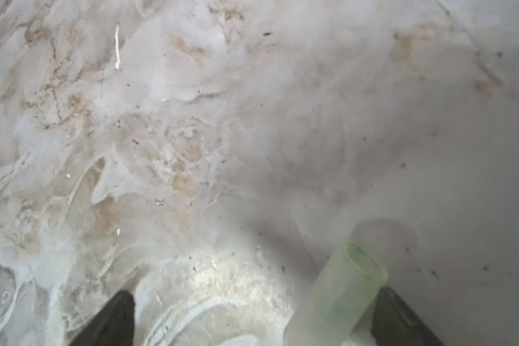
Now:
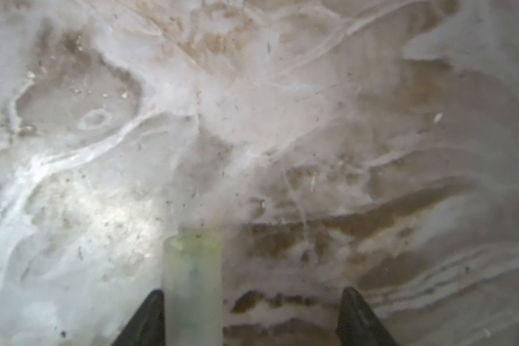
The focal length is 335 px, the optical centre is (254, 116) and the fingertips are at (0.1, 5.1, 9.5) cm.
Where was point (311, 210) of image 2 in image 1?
[86, 315]
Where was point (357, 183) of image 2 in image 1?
[98, 290]
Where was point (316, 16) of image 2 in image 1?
[55, 202]
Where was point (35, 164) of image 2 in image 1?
out of view
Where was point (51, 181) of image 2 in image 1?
[1, 335]
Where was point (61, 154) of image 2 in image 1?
[1, 319]
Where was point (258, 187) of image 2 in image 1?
[62, 309]
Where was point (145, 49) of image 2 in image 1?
[10, 253]
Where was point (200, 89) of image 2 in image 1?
[30, 264]
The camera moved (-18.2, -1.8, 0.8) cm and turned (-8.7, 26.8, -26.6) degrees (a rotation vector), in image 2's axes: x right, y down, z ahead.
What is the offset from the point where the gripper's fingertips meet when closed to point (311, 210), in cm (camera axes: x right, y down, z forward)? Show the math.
Same point in image 1: (86, 315)
Lens distortion: small
With the camera's turn undone = (86, 315) rotated by (8.7, -26.8, 26.6) degrees = (-281, 157)
Disparity in x = -281 - 311 = -592 px
Pixels from centre = -281 - 254 = -535 px
Depth = (focal length * move right - pixels from centre * move ahead) / disparity = (335 * (-18.2) - (-535) * 0.8) / (-592) = (-6097 - (-428)) / (-592) = -5669 / (-592) = 9.6 cm
Right of the camera ≈ 1.6 cm
Down from the camera ≈ 2.5 cm
Offset = (right, down, depth) - fingertips = (1.6, 2.5, 9.6) - (0.1, 5.1, 9.5) = (1.5, -2.6, 0.1) cm
Between the fingers? no
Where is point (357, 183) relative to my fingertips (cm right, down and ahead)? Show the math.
Same point in image 1: (98, 290)
Lens distortion: small
With the camera's turn undone = (98, 290) rotated by (8.7, -26.8, 26.6) degrees = (-239, 131)
Disparity in x = -239 - 357 = -596 px
Pixels from centre = -239 - 254 = -493 px
Depth = (focal length * move right - pixels from centre * move ahead) / disparity = (335 * (-18.2) - (-493) * 0.8) / (-596) = (-6097 - (-394.4)) / (-596) = -5702.6 / (-596) = 9.6 cm
Right of the camera = (x - centre x) * depth / focal length = (357 - 254) * 9.6 / 335 = 3.0 cm
Down from the camera = (y - centre y) * depth / focal length = (183 - 116) * 9.6 / 335 = 1.9 cm
Offset = (right, down, depth) - fingertips = (3.0, 1.9, 9.6) - (0.1, 5.1, 9.5) = (2.9, -3.2, 0.1) cm
Between the fingers? no
